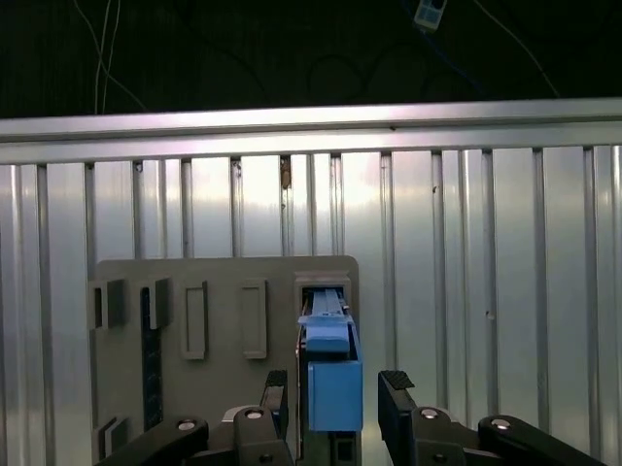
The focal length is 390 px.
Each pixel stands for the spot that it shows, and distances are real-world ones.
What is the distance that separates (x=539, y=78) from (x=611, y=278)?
1.05 m

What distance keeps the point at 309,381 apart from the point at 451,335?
194 millimetres

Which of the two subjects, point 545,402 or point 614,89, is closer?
point 545,402

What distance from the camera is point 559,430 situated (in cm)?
30.0

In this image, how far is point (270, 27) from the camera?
1128 mm

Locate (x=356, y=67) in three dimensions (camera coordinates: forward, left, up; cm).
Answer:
(112.1, -13.7, 50.1)

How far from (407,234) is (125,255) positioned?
226 mm

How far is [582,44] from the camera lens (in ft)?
3.64

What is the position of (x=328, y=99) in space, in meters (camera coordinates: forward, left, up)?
(1.124, -0.057, 0.407)

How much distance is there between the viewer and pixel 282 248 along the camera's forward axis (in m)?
0.31

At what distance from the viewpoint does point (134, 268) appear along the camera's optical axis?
301 mm

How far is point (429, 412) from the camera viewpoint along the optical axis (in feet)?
0.39

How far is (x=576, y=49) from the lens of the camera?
1111mm

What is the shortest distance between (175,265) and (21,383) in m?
0.16

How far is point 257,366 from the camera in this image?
11.71 inches

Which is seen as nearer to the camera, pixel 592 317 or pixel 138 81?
pixel 592 317

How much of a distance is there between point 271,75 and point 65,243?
0.95 meters

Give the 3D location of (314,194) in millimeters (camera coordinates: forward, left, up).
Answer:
(306, -4, 35)

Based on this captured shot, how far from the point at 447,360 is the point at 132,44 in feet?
4.14

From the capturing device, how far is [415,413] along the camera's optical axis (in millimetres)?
119

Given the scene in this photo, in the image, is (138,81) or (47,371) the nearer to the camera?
(47,371)
